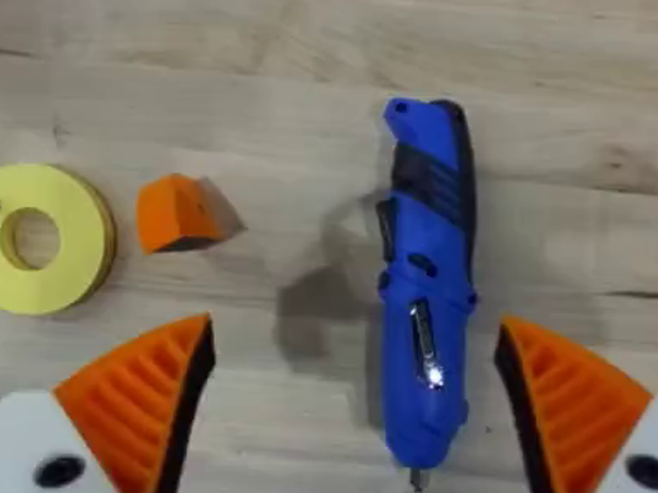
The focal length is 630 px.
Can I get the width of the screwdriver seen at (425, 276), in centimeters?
5.2 cm

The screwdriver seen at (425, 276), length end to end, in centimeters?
20.4 cm

